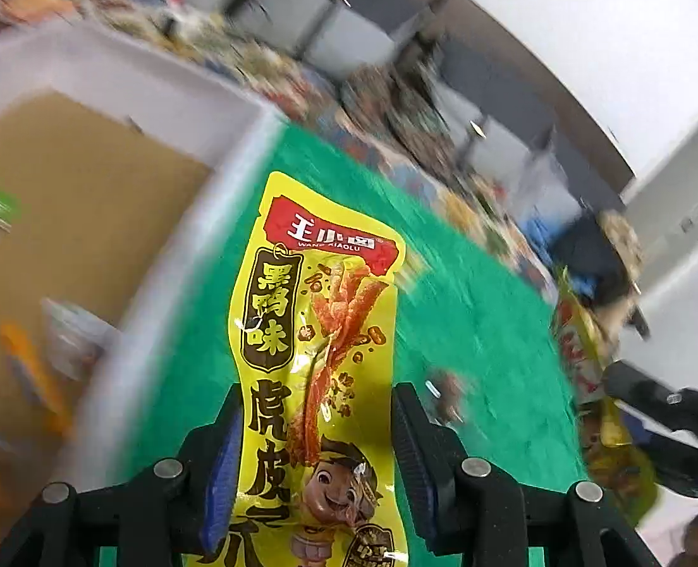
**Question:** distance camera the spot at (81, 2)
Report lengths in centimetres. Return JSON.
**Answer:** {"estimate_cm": 70.8}

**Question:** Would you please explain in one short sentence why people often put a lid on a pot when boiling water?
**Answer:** A lid traps heat, so the water boils sooner and less energy is wasted.

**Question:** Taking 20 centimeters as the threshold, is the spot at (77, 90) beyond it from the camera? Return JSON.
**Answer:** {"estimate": true}

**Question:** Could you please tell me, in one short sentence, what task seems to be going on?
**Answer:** A gripper seems to be picking up or moving a packaged snack over a table.

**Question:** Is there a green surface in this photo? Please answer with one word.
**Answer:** Yes

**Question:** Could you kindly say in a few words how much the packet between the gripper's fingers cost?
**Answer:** Sorry, the photo can't show that.

